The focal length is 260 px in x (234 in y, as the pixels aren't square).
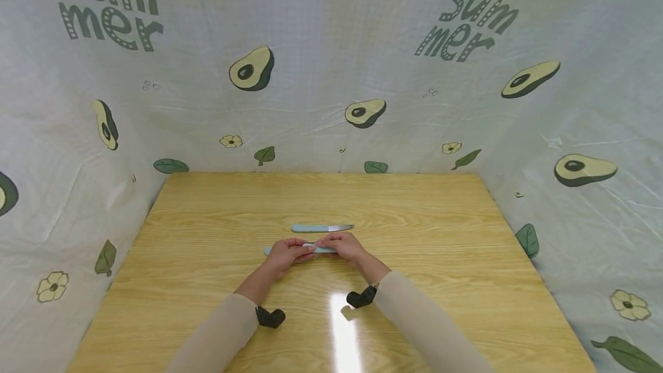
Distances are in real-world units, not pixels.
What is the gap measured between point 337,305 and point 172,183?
1.999ft

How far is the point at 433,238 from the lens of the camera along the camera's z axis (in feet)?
2.283

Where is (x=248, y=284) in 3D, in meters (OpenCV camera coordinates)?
(-0.155, 0.201, 0.471)

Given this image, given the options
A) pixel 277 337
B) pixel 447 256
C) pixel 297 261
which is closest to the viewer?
pixel 277 337

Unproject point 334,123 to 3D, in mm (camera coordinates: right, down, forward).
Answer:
(8, -179, 654)

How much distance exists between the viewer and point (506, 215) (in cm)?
73.8

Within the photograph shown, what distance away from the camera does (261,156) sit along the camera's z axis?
753 mm

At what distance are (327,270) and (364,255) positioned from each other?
0.134m

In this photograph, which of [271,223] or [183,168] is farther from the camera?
[183,168]

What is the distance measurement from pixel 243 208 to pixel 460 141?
648 millimetres

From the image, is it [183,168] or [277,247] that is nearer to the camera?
[277,247]

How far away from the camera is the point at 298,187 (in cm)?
78.1

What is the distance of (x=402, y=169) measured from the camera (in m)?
0.834

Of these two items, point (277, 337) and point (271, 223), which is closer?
point (277, 337)

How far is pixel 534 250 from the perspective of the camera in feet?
2.148

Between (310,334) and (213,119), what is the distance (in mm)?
574

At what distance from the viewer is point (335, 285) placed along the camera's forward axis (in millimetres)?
585

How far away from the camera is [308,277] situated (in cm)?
59.8

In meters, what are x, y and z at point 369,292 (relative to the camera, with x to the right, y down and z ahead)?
(0.071, 0.223, 0.483)

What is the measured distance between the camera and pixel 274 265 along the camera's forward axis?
0.511m

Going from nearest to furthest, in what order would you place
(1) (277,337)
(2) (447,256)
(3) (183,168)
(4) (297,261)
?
(1) (277,337)
(4) (297,261)
(2) (447,256)
(3) (183,168)

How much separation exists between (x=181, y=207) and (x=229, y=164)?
7.37 inches

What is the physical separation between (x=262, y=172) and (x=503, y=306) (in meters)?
0.738
